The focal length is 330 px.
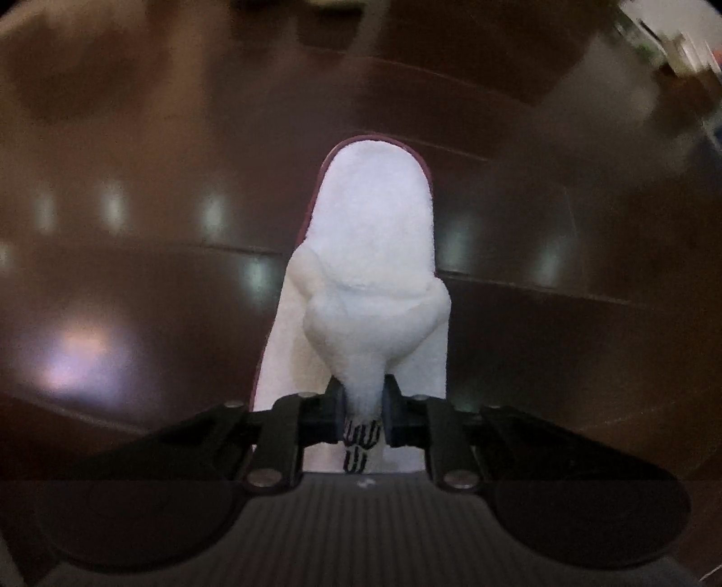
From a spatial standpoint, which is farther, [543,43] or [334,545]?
[543,43]

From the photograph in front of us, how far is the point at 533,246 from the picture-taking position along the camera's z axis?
258 millimetres

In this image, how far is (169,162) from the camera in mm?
211

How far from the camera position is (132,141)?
20.6 cm

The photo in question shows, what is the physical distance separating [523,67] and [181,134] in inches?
17.81

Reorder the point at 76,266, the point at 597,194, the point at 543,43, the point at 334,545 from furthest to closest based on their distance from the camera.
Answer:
the point at 543,43 → the point at 597,194 → the point at 76,266 → the point at 334,545

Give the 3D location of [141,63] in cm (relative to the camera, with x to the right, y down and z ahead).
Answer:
(-23.0, -24.8, 22.4)

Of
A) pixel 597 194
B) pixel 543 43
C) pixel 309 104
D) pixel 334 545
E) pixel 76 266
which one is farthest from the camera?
pixel 543 43

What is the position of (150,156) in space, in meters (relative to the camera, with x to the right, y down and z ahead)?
(-0.168, -0.115, 0.208)

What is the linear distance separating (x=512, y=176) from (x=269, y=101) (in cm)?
22.9

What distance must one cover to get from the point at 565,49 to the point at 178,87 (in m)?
0.695

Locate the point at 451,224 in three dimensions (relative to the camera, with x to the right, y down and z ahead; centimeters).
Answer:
(6.9, -5.8, 24.3)

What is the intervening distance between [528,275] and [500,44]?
38.4cm

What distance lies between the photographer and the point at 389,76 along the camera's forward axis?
0.274 metres

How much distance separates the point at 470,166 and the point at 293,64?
7.64 inches

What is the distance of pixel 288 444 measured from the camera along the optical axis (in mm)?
71

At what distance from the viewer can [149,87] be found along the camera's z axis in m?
0.219

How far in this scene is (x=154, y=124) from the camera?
0.213 m

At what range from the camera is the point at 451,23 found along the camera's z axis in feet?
1.122

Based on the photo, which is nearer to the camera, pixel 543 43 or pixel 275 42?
pixel 275 42

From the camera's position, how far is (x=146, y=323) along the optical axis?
0.612 ft

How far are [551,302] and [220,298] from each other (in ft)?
0.845

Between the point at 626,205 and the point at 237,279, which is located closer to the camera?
the point at 237,279
